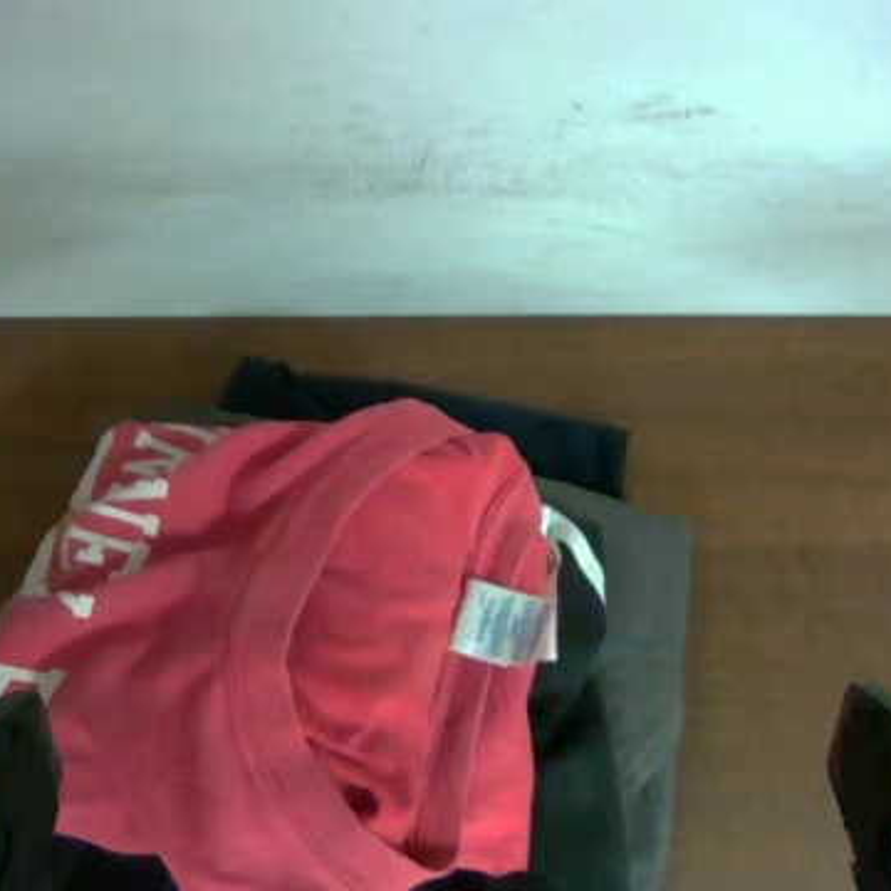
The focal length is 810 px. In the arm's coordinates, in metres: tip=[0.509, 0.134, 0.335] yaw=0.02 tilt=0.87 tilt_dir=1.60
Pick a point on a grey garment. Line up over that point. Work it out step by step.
Grey garment: pixel (637, 669)
Going straight down, the gripper lands at: (452, 775)
Gap right in the picture ≈ 0.083 m
Gap up in the picture ≈ 0.046 m
Picture right, in the arm's axes = (cos(yaw), sin(yaw)) = (cos(0.02), sin(0.02)) = (1.000, 0.020)
Picture up, in the arm's axes = (-sin(yaw), cos(yaw)) = (-0.020, 1.000)
Move = gap right × picture right + gap up × picture up = 0.083 × (1.000, 0.020) + 0.046 × (-0.020, 1.000) = (0.082, 0.048) m
Target = tip + move = (0.509, 0.134) + (0.082, 0.048) = (0.591, 0.182) m
Length of the move = √(0.082² + 0.048²) = 0.095 m
Already lined up (within 0.02 m)? 0.095 ≥ 0.02, so no
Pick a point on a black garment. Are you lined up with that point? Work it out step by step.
Black garment: pixel (572, 449)
Going straight down, the gripper lands at: (452, 775)
Gap right in the picture ≈ 0.066 m
Gap up in the picture ≈ 0.175 m
Picture right, in the arm's axes = (cos(yaw), sin(yaw)) = (cos(0.02), sin(0.02)) = (1.000, 0.020)
Picture up, in the arm's axes = (-sin(yaw), cos(yaw)) = (-0.020, 1.000)
Move = gap right × picture right + gap up × picture up = 0.066 × (1.000, 0.020) + 0.175 × (-0.020, 1.000) = (0.062, 0.176) m
Target = tip + move = (0.509, 0.134) + (0.062, 0.176) = (0.571, 0.310) m
Length of the move = √(0.062² + 0.176²) = 0.187 m
Lined up (within 0.02 m)? 0.187 ≥ 0.02, so no
